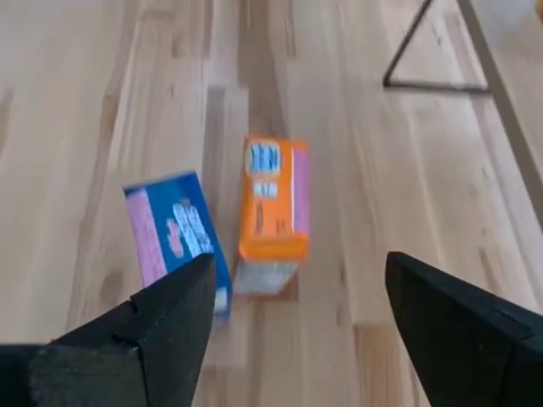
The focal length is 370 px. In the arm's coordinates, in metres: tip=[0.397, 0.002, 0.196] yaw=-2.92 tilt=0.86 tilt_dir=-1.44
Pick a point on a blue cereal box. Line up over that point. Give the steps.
Blue cereal box: at (174, 232)
Spot straight below the gripper: (255, 348)
Gap right in the image ≈ -0.053 m
Gap up in the image ≈ 0.042 m
Image right, in the arm's axes = (cos(yaw), sin(yaw)) = (cos(-2.92), sin(-2.92)) = (-0.976, -0.220)
Image up, in the arm's axes = (-sin(yaw), cos(yaw)) = (0.220, -0.976)
Move = gap right × image right + gap up × image up = -0.053 × (-0.976, -0.220) + 0.042 × (0.220, -0.976) = (0.061, -0.029) m
New position = tip + move = (0.397, 0.002) + (0.061, -0.029) = (0.458, -0.027) m
Distance to move = √(0.061² + (-0.029)²) = 0.068 m
Lined up already (within 0.02 m)? 0.068 ≥ 0.02, so no
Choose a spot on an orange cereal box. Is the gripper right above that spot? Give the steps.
Orange cereal box: at (275, 185)
Spot straight below the gripper: (255, 348)
Gap right in the image ≈ 0.000 m
Gap up in the image ≈ 0.073 m
Image right, in the arm's axes = (cos(yaw), sin(yaw)) = (cos(-2.92), sin(-2.92)) = (-0.976, -0.220)
Image up, in the arm's axes = (-sin(yaw), cos(yaw)) = (0.220, -0.976)
Move = gap right × image right + gap up × image up = 0.000 × (-0.976, -0.220) + 0.073 × (0.220, -0.976) = (0.016, -0.071) m
New position = tip + move = (0.397, 0.002) + (0.016, -0.071) = (0.413, -0.069) m
Distance to move = √(0.016² + (-0.071)²) = 0.073 m
Lined up (within 0.02 m)? 0.073 ≥ 0.02, so no
